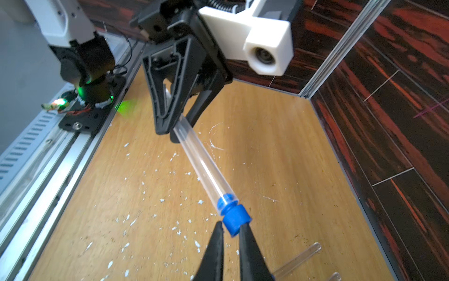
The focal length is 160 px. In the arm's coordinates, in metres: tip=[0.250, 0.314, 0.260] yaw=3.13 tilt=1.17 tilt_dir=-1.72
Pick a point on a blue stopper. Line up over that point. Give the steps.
Blue stopper: at (236, 218)
Going straight down, the gripper lands at: (225, 231)
Error right in the picture ≈ 0.005 m
Error up in the picture ≈ 0.006 m
Picture right, in the arm's axes = (cos(yaw), sin(yaw)) = (cos(3.13), sin(3.13)) = (-1.000, 0.012)
Picture up, in the arm's axes = (-sin(yaw), cos(yaw)) = (-0.012, -1.000)
Move = error right × picture right + error up × picture up = 0.005 × (-1.000, 0.012) + 0.006 × (-0.012, -1.000) = (-0.005, -0.006) m
Goal = tip + move = (0.250, 0.314) + (-0.005, -0.006) = (0.245, 0.308) m
Distance to move = √((-0.005)² + (-0.006)²) = 0.008 m
Lined up to begin with (within 0.02 m)? 0.008 < 0.02, so yes
